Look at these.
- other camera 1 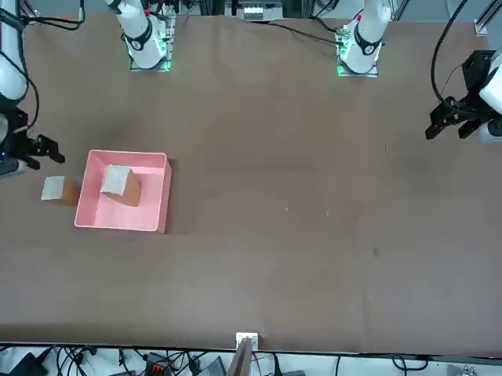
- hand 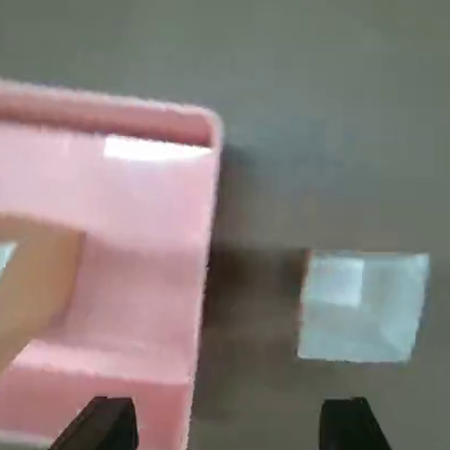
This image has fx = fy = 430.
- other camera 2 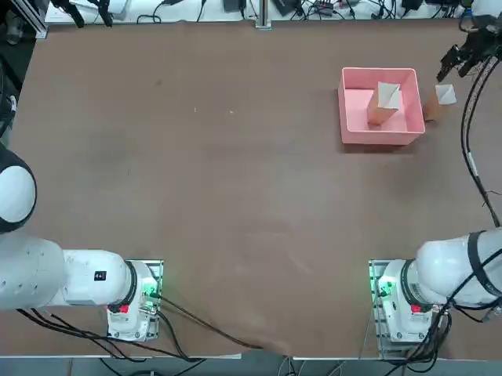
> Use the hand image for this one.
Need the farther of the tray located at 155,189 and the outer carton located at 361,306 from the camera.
The tray is farther.
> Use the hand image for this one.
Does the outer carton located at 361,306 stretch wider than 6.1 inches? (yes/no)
No
